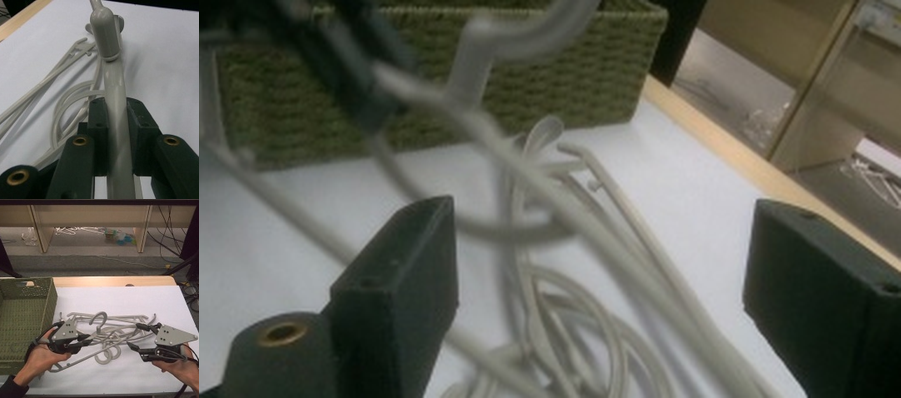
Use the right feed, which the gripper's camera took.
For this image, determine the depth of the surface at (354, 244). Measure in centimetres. Around 33.4cm.
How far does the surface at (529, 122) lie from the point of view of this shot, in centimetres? Around 48.2cm.
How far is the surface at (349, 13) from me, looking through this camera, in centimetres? Around 20.5cm.
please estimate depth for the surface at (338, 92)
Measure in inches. Around 7.6in.
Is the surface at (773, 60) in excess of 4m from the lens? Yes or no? No.
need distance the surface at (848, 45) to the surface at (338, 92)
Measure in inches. Around 69.3in.
